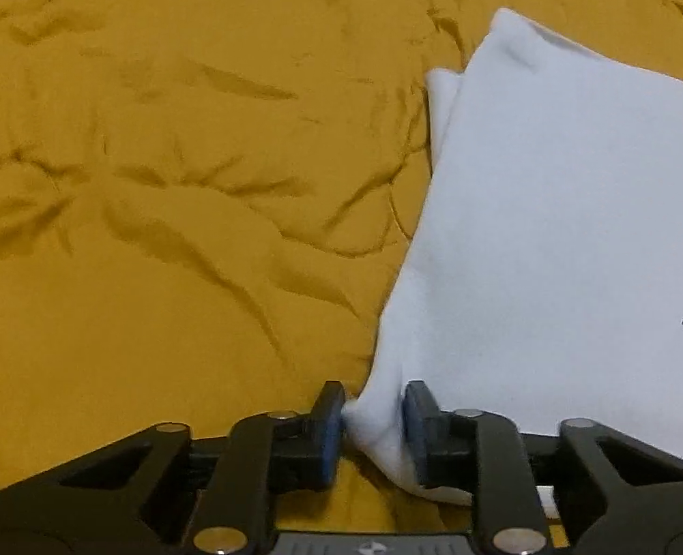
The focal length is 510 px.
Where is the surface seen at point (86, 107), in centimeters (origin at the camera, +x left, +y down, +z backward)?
(14.5, -9.5, -24.9)

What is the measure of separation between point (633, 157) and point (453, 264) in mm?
124

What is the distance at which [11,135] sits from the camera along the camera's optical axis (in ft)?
0.752

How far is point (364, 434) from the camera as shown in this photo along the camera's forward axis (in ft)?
0.423

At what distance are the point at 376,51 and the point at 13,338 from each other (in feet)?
0.863

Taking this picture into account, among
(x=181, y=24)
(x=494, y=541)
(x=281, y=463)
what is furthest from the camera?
(x=181, y=24)

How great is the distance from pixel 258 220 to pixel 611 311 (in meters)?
0.142

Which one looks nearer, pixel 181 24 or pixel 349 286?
pixel 349 286

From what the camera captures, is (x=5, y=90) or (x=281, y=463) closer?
(x=281, y=463)

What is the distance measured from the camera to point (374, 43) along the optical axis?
0.308 metres

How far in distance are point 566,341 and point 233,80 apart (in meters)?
0.216

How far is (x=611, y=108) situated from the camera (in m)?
0.236

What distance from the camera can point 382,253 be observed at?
0.198 m

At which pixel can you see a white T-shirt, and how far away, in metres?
[627,226], 0.195 metres

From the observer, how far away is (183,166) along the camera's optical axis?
0.717 feet

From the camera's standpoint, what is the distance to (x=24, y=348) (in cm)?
15.6

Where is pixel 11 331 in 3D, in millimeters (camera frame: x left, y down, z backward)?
(124, 20, -160)

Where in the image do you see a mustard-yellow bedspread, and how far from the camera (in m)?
(128, 157), 0.221 m

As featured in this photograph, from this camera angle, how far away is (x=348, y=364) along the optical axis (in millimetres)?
163
